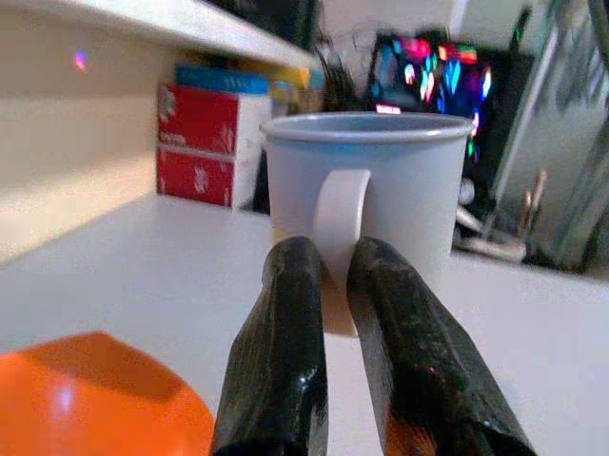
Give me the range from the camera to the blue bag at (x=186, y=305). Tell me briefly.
I can't find the blue bag in this picture.
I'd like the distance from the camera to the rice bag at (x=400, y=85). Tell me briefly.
The camera can't see the rice bag from here.
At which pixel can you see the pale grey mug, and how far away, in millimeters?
(x=362, y=190), 103 mm
